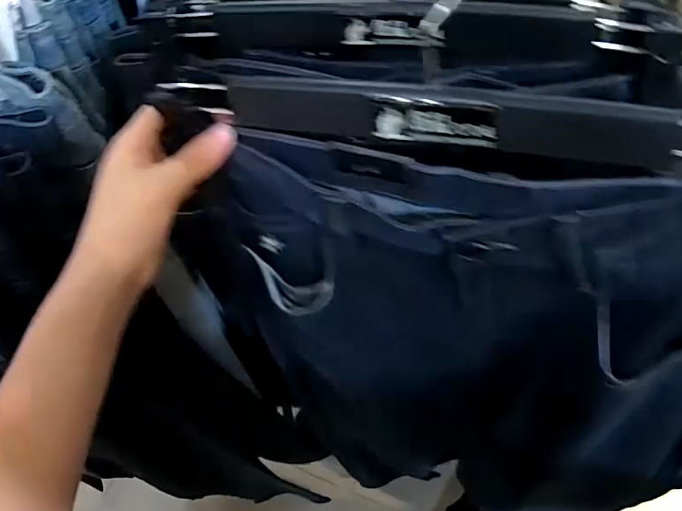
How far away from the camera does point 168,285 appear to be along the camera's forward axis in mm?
570

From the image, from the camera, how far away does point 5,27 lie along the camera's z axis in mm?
357

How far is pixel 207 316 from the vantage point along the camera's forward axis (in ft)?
2.145

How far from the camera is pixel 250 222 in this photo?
1.210 feet

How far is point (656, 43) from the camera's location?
0.775 ft
